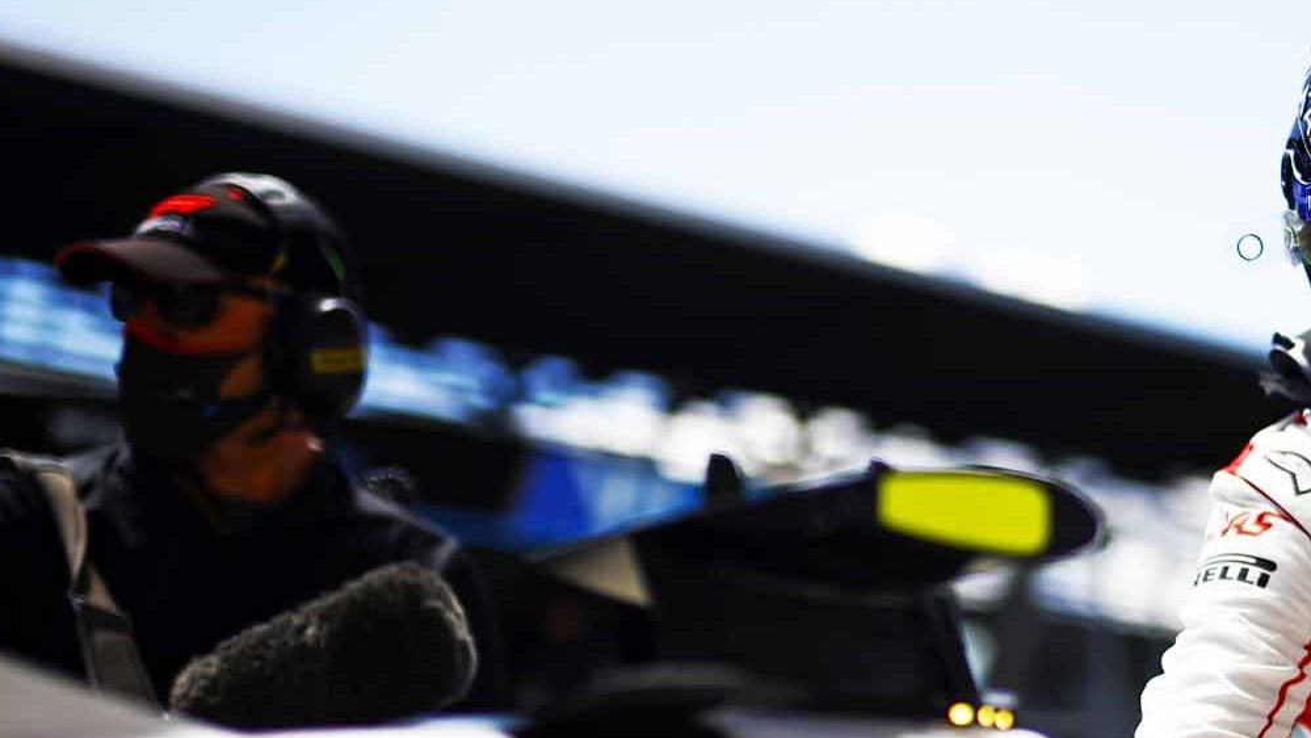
Q1. Tell me the distance from the viewpoint to the face mask at pixel (177, 399). I need it in m. Return JSON.
A1. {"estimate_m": 2.47}

Q2. Whats the length of the headphones at pixel (311, 306)
I need it in m. Return JSON.
A2. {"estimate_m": 0.21}

Q3. So how far away from us is the black jacket at pixel (150, 566) in this picture in m? Return JSON.
A3. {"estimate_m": 2.48}

Q4. Give me the depth of the headphones at pixel (311, 306). I need it in m. Return JSON.
A4. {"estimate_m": 2.54}

